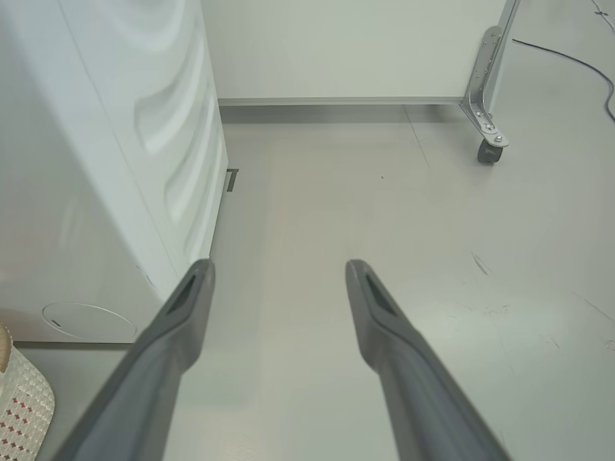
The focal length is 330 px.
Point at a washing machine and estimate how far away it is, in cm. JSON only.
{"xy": [29, 155], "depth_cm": 24.6}
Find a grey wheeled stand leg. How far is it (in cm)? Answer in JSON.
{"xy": [493, 146], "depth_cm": 72.5}
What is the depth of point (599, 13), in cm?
156.6
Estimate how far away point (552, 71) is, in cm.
110.0
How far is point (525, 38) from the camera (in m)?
1.37
